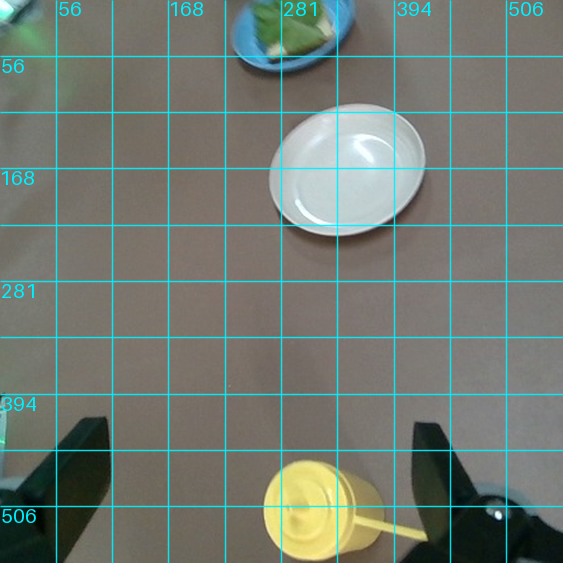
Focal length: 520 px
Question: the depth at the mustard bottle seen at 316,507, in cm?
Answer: 34.0

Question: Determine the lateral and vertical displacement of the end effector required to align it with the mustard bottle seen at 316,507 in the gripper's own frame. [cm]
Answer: right 2.4; down 13.4

